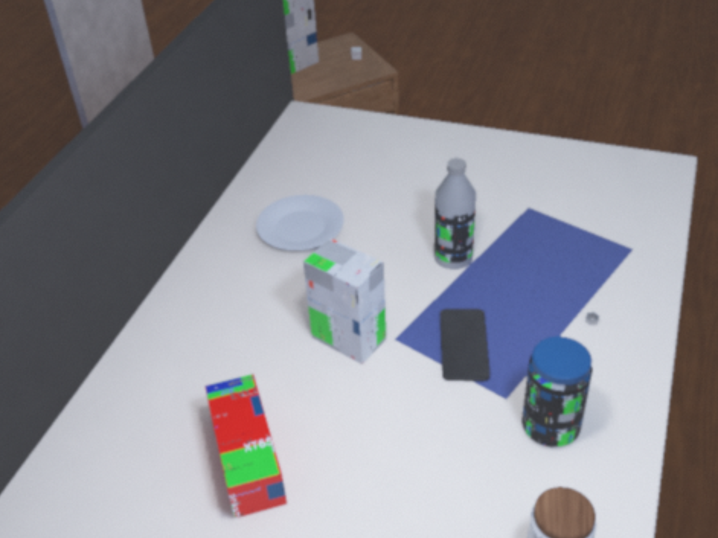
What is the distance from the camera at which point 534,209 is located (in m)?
1.60

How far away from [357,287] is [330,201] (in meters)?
0.42

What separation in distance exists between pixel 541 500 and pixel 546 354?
0.658 ft

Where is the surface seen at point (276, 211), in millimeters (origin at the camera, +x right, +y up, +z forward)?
(-153, 108, 1617)

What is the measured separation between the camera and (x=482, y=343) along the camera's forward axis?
135.1cm

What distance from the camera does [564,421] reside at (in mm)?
1168

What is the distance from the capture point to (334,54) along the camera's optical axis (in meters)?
2.53

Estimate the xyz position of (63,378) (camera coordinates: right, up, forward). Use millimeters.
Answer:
(-439, -163, 1282)

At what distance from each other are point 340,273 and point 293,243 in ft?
1.04

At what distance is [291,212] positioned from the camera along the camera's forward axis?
63.88 inches

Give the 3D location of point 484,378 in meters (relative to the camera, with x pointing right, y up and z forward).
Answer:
(0.185, -0.162, 1.300)

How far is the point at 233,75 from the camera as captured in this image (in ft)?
5.35

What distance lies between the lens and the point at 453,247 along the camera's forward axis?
1458 millimetres

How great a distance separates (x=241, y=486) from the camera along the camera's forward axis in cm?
110.7

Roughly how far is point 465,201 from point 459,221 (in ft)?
0.12

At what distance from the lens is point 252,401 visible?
120.4 cm

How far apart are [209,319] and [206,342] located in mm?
52

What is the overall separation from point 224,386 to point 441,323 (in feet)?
1.20
